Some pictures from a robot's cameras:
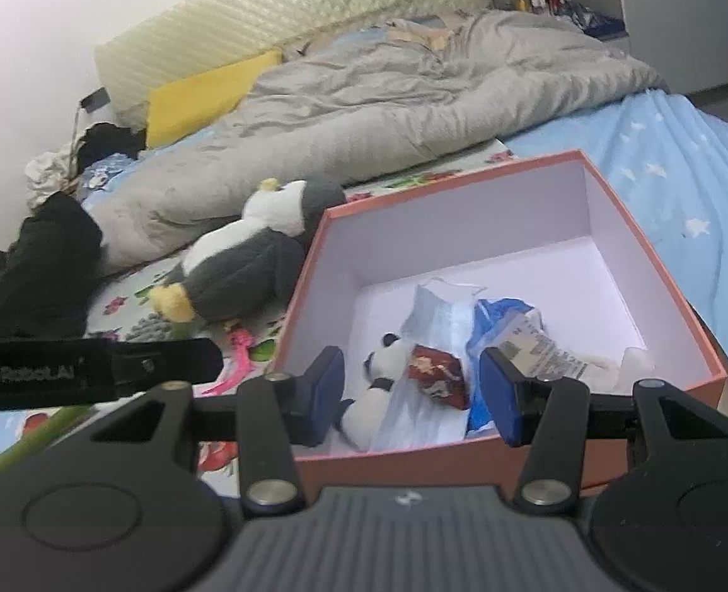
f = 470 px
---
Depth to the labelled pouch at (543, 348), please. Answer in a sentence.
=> Relative to the camera, the labelled pouch at (543, 348) sits at a depth of 0.361m.
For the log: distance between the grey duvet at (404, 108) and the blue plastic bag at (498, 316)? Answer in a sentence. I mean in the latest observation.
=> The Euclidean distance from the grey duvet at (404, 108) to the blue plastic bag at (498, 316) measures 0.574m.
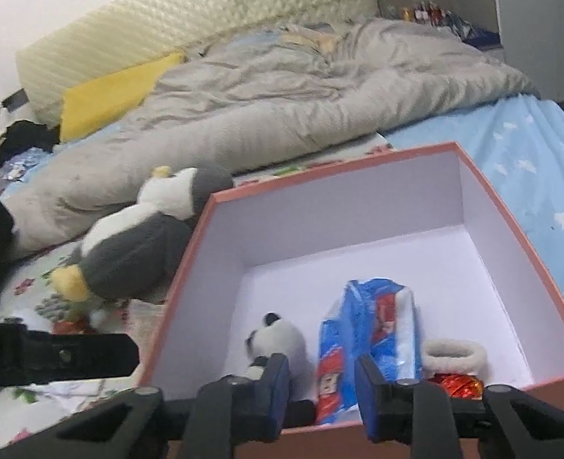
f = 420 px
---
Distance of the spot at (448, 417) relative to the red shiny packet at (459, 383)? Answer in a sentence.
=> Between the red shiny packet at (459, 383) and the spot at (448, 417), the distance is 0.260m.
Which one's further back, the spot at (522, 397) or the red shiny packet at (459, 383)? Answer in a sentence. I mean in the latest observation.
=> In terms of distance to the camera, between the spot at (522, 397) and the red shiny packet at (459, 383) the larger belongs to the red shiny packet at (459, 383).
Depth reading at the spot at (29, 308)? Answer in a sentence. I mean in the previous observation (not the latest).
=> Relative to the camera, the spot at (29, 308) sits at a depth of 0.711m.
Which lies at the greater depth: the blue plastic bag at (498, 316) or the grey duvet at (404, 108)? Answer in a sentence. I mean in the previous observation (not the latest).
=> Between the grey duvet at (404, 108) and the blue plastic bag at (498, 316), the one that lies farther from the camera is the grey duvet.
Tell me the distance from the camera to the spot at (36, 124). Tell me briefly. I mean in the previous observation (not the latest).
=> The scene depth at the spot at (36, 124) is 1.852m.
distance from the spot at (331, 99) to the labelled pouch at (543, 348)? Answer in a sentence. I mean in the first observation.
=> The estimated distance from the labelled pouch at (543, 348) to the spot at (331, 99) is 0.867m.
